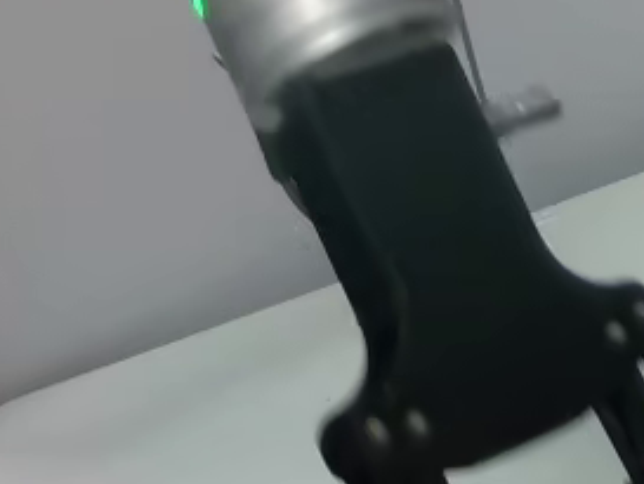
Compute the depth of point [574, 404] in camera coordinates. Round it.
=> 35 centimetres
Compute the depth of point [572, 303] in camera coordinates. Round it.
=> 35 centimetres
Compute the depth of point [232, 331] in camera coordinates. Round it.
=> 78 centimetres
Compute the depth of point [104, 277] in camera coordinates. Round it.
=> 79 centimetres
